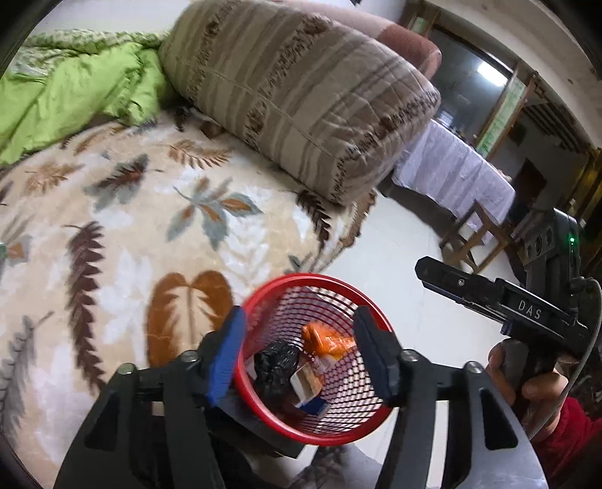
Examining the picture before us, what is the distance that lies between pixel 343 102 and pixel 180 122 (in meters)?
0.468

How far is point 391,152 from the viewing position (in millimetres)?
353

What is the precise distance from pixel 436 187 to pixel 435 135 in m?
0.421

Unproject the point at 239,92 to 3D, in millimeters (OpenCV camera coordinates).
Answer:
(-140, -366, 432)

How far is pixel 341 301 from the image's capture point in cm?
31.6

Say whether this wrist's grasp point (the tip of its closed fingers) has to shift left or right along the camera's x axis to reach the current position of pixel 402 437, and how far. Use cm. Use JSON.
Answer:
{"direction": "right", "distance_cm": 2.7}

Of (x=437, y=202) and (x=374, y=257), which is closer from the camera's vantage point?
(x=374, y=257)

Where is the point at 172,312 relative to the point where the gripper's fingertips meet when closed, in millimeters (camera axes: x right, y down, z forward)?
(-130, 29, 74)

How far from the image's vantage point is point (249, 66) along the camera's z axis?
1.254 ft

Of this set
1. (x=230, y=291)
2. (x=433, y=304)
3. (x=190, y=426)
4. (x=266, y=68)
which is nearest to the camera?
(x=190, y=426)

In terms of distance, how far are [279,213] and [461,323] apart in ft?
4.106

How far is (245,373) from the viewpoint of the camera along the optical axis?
0.183 meters

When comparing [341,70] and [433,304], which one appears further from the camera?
[433,304]

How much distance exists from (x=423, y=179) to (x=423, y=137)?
1.131ft

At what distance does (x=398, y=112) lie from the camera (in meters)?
0.312

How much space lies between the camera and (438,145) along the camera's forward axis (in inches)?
54.32

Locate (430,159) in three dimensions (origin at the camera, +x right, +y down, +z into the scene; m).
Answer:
(0.999, -0.697, 1.468)

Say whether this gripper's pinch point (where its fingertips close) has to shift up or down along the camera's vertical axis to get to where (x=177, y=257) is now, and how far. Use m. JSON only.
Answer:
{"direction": "up", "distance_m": 0.027}

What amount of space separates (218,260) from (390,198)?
184.4 cm

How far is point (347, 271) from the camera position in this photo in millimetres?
1011

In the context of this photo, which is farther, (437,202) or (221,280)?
(437,202)

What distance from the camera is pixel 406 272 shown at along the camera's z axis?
46.65 inches

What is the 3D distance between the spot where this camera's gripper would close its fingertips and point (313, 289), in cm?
18.0

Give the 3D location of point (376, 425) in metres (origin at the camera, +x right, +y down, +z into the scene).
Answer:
(0.079, 0.180, 0.178)

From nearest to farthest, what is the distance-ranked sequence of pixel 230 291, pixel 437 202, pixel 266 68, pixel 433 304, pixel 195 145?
pixel 230 291
pixel 266 68
pixel 195 145
pixel 433 304
pixel 437 202

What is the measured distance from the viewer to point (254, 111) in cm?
44.3

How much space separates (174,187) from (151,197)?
1.83 inches
